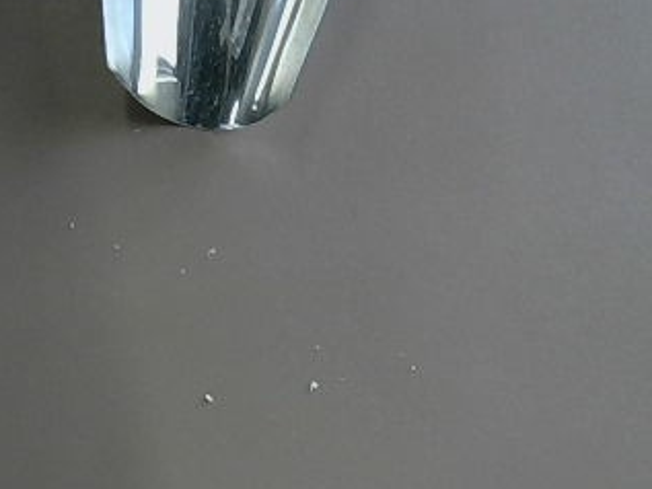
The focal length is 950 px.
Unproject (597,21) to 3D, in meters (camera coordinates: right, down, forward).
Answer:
(0.103, -0.085, 0.373)

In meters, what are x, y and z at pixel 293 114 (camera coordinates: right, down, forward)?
(-0.013, -0.050, 0.364)

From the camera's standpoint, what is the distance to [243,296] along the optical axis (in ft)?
1.178

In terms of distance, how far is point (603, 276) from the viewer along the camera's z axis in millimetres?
368

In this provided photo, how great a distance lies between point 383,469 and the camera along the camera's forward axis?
35.9cm

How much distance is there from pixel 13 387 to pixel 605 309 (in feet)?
0.741

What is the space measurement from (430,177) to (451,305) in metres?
0.049

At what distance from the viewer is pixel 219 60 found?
347 mm

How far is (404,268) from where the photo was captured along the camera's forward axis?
0.363m

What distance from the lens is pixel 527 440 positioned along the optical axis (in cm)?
36.3

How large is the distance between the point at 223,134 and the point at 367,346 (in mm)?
97

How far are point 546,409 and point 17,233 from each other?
211 millimetres

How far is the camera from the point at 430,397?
14.22 inches

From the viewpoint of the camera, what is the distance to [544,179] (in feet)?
1.208

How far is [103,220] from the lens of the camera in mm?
357

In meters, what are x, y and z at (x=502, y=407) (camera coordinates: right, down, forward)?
(0.066, 0.062, 0.363)

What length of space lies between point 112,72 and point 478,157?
0.470 ft
